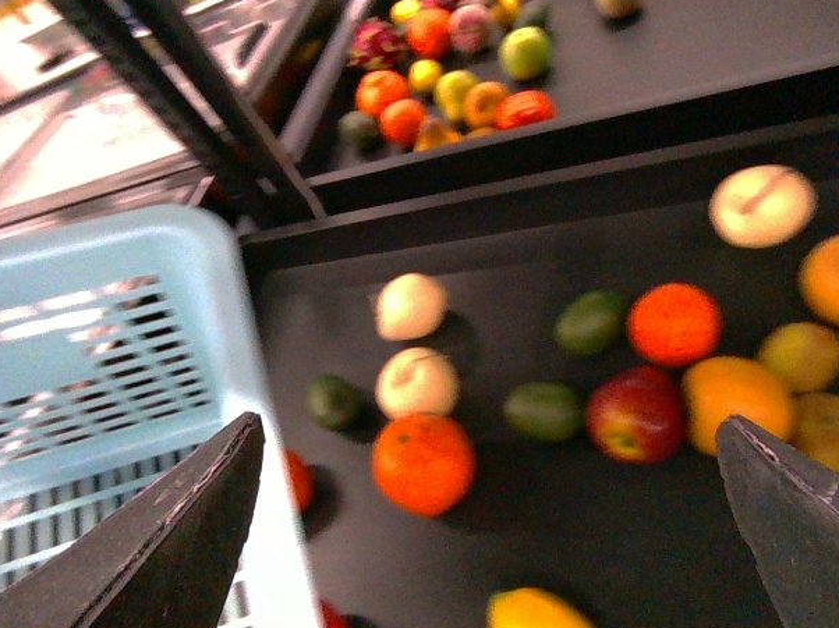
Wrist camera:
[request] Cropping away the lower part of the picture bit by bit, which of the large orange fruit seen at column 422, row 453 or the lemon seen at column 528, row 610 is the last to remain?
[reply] the large orange fruit
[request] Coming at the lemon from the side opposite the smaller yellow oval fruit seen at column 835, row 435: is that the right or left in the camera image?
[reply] left
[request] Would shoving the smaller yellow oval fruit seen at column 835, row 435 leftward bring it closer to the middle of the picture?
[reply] yes
